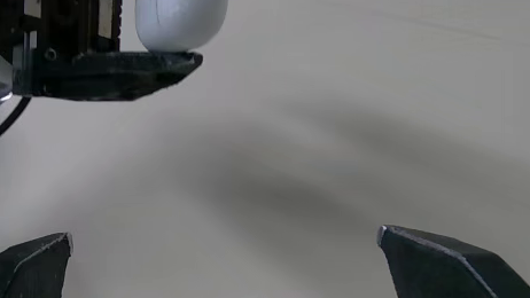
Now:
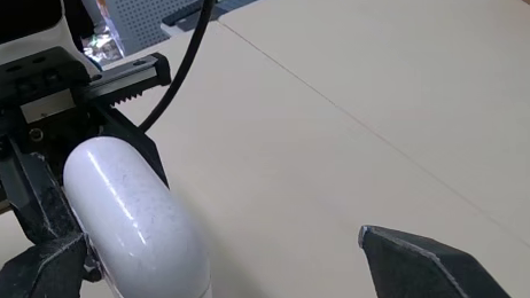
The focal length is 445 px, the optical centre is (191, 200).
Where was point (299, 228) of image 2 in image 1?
[285, 85]
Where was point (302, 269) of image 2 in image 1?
[297, 114]
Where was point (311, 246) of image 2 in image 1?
[300, 94]
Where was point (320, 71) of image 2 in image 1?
out of view
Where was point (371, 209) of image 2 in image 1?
[342, 44]
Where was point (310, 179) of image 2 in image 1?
[282, 44]
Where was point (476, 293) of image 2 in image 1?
on the gripper
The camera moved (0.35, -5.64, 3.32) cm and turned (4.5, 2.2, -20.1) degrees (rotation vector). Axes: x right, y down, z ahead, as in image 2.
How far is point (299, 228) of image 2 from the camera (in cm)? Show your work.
Same point in image 1: (285, 85)
Lens distortion: small
Without the rotation = (285, 85) rotated by (-4.5, -2.2, 20.1) degrees = (293, 157)
Disparity in y = 157 − 228 = -71 px
Pixels from centre = 157 − 200 = -43 px
Depth = (focal length × move down − pixels from centre × move ahead) ÷ disparity = (445 × (-5.64) − (-43) × 3.32) ÷ (-71) = (-2509.8 − (-142.76)) ÷ (-71) = -2367.04 ÷ (-71) = 33.3 cm
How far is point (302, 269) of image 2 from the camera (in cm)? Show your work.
Same point in image 1: (297, 114)
Lens distortion: small
Without the rotation = (297, 114) rotated by (-4.5, -2.2, 20.1) degrees = (295, 187)
Disparity in y = 187 − 269 = -82 px
Pixels from centre = 187 − 200 = -13 px
Depth = (focal length × move down − pixels from centre × move ahead) ÷ disparity = (445 × (-5.64) − (-13) × 3.32) ÷ (-82) = (-2509.8 − (-43.16)) ÷ (-82) = -2466.64 ÷ (-82) = 30.1 cm
